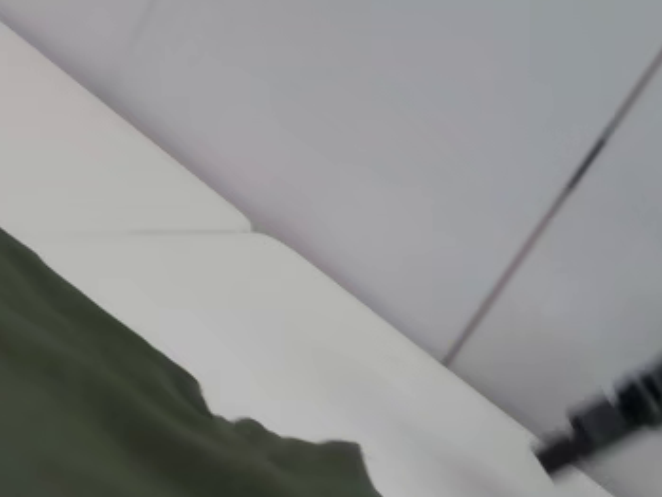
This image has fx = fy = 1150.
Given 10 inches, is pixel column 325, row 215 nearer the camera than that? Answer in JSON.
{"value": false}
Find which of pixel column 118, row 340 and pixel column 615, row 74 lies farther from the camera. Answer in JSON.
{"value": "pixel column 615, row 74"}
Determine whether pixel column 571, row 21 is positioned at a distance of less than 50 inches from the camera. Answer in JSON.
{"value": true}
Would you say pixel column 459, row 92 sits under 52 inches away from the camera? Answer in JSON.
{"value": true}
